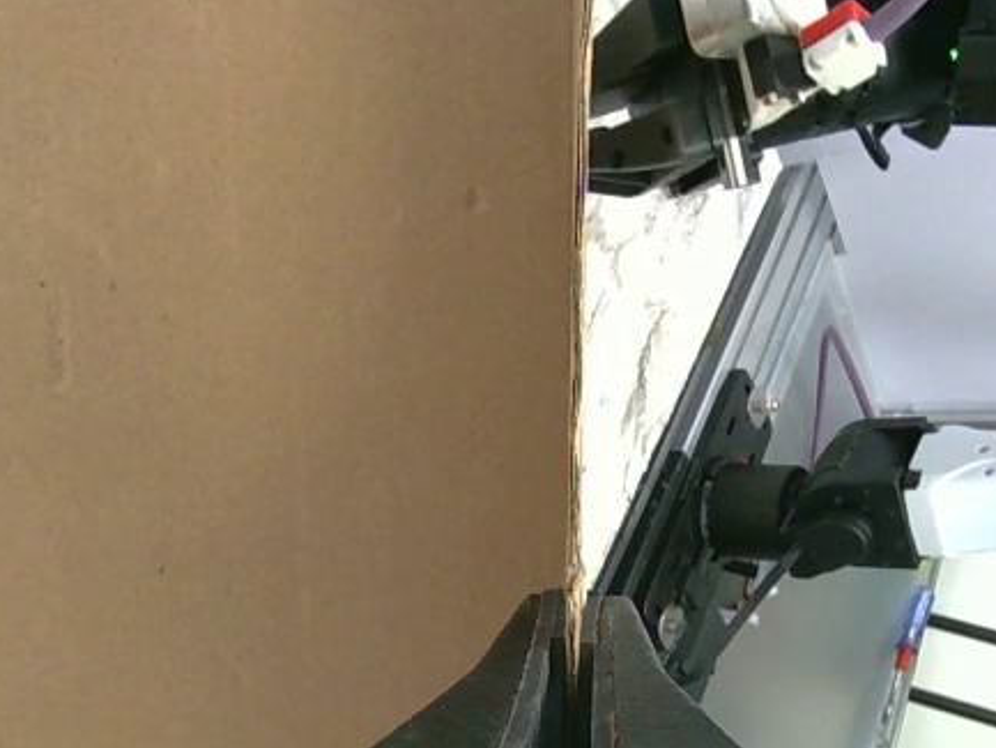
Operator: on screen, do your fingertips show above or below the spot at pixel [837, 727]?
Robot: Above
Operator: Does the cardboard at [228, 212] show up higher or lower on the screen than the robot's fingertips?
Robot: Higher
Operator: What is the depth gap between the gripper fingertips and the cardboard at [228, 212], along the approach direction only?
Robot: 64 millimetres
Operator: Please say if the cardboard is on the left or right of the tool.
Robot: Left
